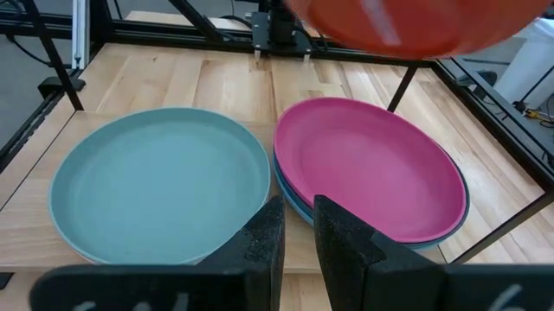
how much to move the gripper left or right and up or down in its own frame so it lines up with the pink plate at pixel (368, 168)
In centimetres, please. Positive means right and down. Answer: (+9.6, +7.1)
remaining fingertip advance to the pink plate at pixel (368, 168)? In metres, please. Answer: 0.201
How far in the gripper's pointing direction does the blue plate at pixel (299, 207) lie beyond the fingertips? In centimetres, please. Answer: 13.3
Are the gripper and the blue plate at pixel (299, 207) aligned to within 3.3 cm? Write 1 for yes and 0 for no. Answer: 0
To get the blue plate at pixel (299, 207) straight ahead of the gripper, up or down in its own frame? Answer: down
